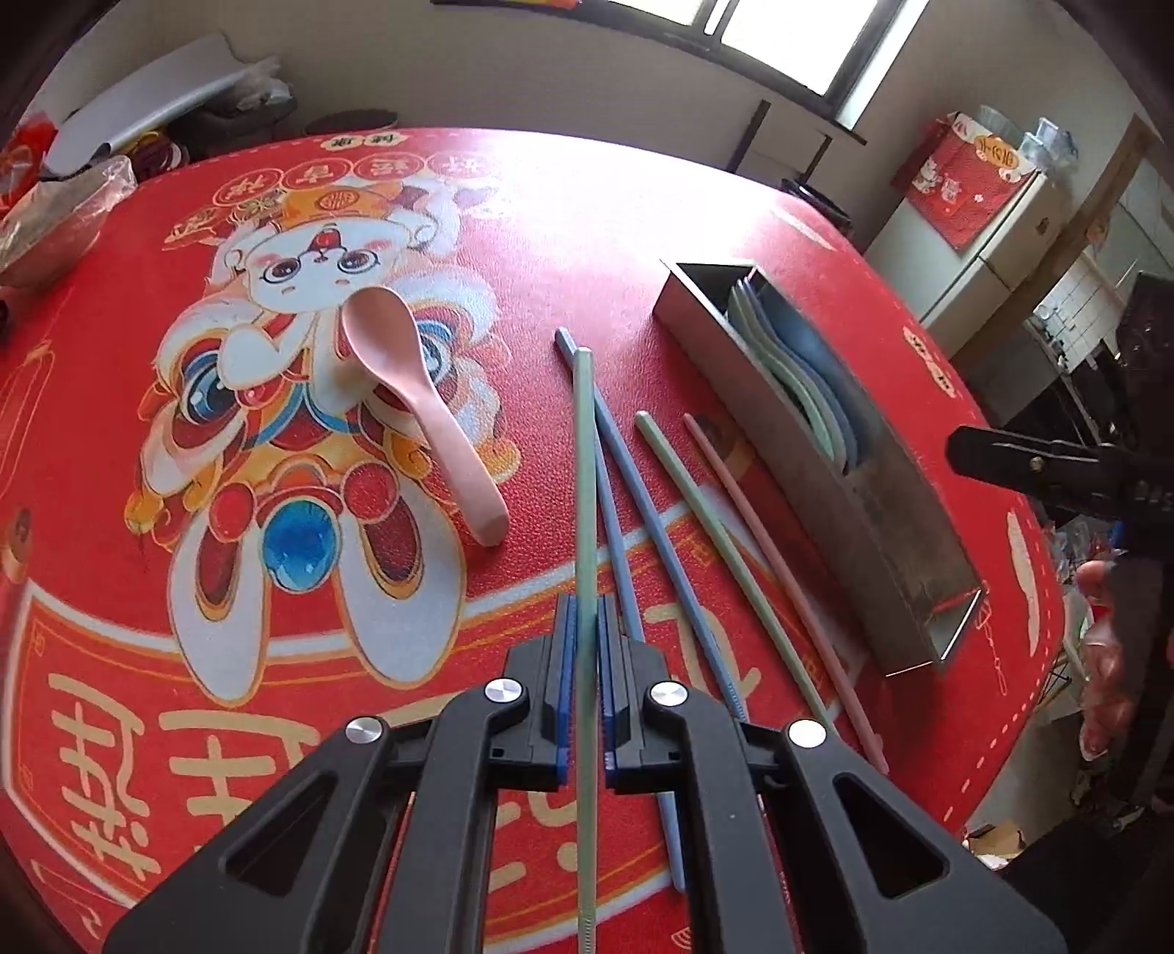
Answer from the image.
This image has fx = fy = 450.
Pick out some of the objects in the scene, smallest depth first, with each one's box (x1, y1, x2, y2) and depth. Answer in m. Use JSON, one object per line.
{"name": "pink chopstick", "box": [683, 414, 889, 775], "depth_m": 0.164}
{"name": "blue chopstick", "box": [595, 429, 686, 894], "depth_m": 0.173}
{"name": "pink spoon", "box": [342, 287, 509, 547], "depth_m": 0.195}
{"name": "metal cutlery box", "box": [653, 262, 982, 675], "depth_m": 0.242}

